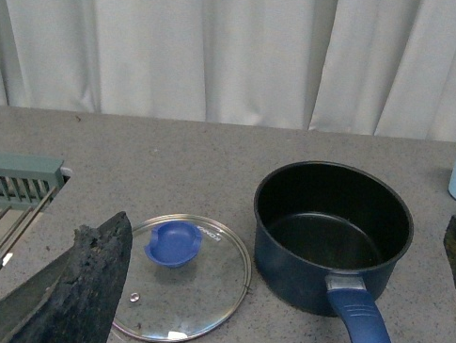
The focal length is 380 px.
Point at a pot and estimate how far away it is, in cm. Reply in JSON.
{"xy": [333, 232], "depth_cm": 48.4}
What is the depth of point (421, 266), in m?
0.454
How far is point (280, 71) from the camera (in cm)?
64.9
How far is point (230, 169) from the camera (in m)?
0.597
